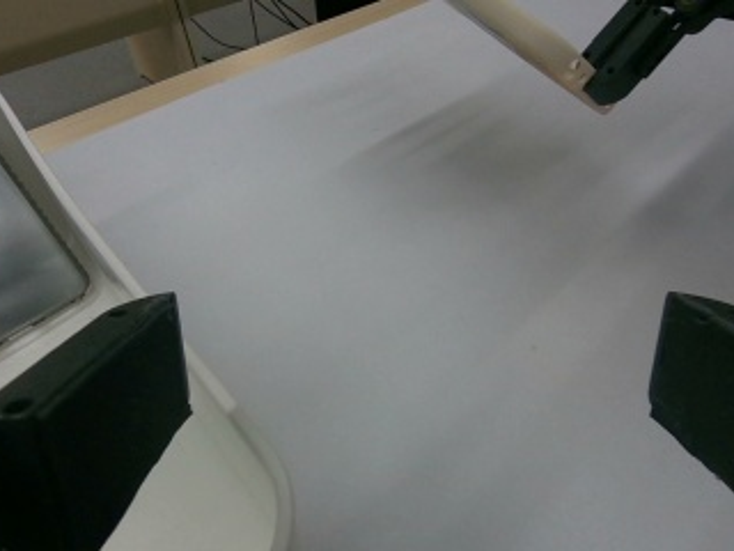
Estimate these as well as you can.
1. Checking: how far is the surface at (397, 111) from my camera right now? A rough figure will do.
Estimated at 39 cm.
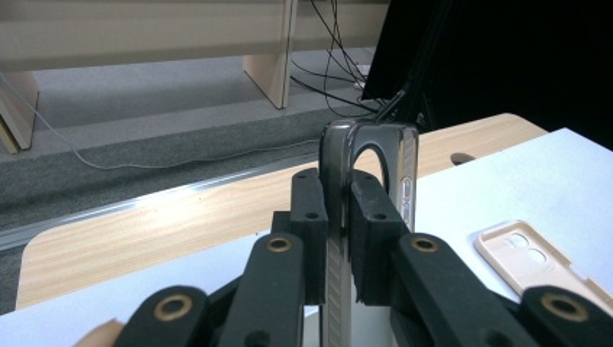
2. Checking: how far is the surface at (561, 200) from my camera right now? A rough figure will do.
Estimated at 41 cm.
